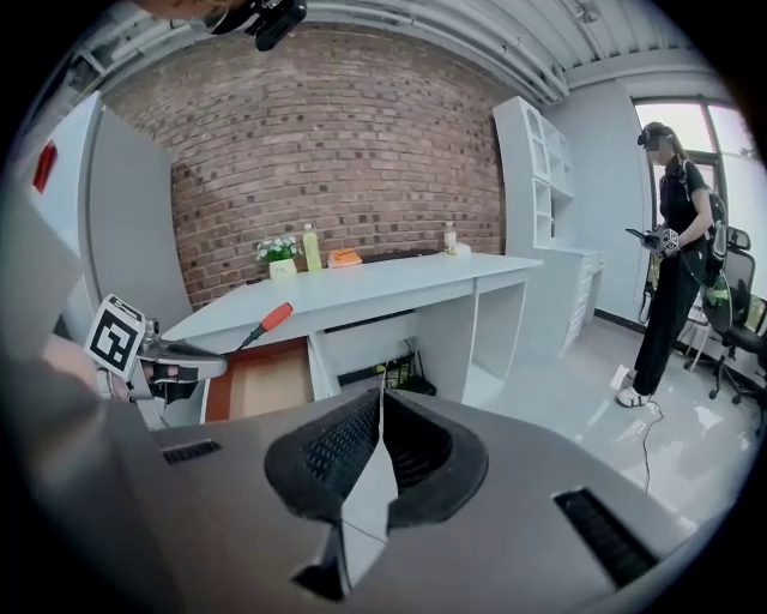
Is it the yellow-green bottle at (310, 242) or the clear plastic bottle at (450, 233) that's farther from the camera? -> clear plastic bottle
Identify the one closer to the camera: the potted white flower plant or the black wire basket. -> potted white flower plant
